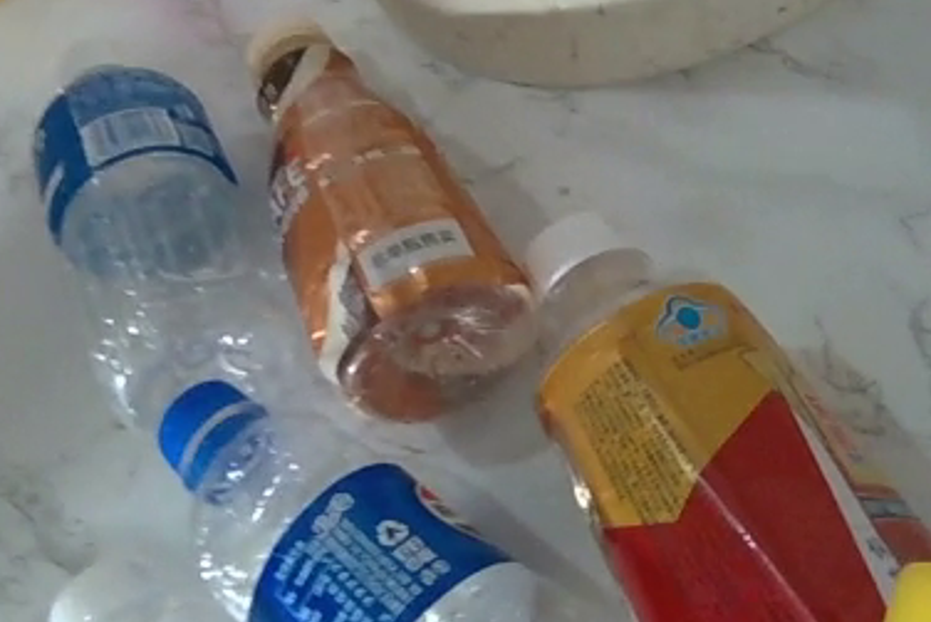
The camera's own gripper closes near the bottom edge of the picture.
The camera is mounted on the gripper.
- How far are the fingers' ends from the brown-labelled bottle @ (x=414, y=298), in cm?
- Roughly 14.9 cm
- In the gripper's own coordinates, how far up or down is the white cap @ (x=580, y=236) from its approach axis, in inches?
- Down 1.3 in
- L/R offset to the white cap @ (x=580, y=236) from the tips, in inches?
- Right 1.7 in
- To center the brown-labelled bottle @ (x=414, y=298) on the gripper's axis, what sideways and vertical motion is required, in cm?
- Right 0.1 cm and down 4.3 cm
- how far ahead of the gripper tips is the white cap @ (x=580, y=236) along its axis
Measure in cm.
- Roughly 15.7 cm
